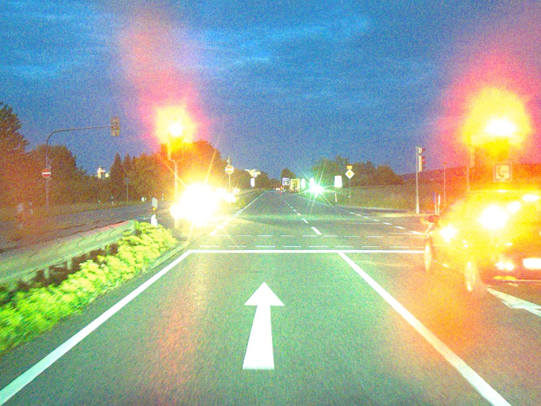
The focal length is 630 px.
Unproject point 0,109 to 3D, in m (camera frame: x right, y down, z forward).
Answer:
(-20.64, -6.81, 48.60)

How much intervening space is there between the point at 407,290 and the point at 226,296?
2.71 metres

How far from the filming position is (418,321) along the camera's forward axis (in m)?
7.21

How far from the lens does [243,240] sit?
18.3 meters

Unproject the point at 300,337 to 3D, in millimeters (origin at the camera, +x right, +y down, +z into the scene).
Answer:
(306, 1296, 6414)

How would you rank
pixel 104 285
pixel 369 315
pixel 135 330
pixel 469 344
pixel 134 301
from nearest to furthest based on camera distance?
pixel 469 344
pixel 135 330
pixel 369 315
pixel 134 301
pixel 104 285

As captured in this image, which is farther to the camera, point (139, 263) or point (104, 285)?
point (139, 263)

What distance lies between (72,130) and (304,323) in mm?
41434

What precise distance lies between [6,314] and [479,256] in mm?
5978

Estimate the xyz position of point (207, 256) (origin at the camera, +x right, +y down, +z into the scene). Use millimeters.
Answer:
(-1362, 1117, 13782)

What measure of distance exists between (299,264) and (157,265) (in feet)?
9.04

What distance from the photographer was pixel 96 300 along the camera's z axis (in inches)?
325

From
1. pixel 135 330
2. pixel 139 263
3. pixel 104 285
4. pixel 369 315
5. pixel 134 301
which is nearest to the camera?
pixel 135 330

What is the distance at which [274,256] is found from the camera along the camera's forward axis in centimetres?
1391

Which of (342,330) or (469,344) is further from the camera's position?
(342,330)

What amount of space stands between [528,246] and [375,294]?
2183mm

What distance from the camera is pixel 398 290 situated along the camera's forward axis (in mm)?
9439

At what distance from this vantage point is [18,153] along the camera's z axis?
1871 inches

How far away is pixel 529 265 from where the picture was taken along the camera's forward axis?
27.4ft

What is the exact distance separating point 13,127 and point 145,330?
4660cm

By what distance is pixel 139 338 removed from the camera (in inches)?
250

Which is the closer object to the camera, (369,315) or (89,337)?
(89,337)

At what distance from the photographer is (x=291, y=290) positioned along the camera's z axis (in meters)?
9.44
